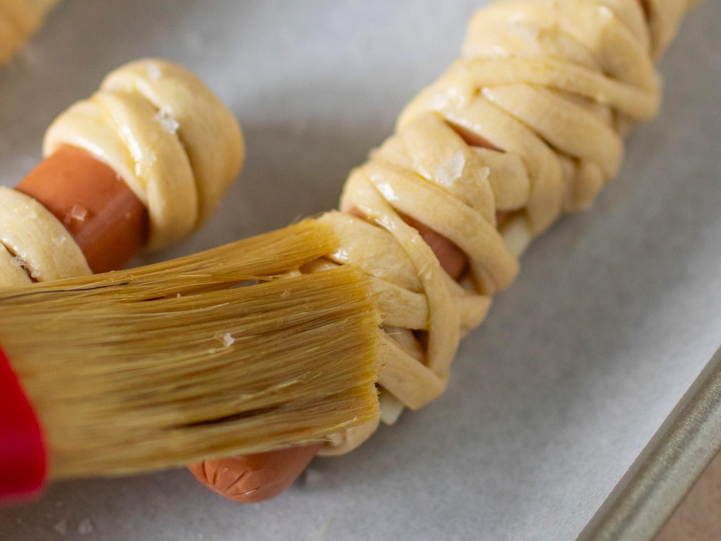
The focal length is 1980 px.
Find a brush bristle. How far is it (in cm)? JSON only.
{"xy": [195, 354], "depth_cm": 28.1}
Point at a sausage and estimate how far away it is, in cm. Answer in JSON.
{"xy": [453, 262], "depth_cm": 32.0}
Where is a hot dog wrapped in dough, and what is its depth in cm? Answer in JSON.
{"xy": [517, 131], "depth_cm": 32.6}
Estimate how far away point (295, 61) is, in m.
0.364
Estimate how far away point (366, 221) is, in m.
0.316
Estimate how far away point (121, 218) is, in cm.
32.2
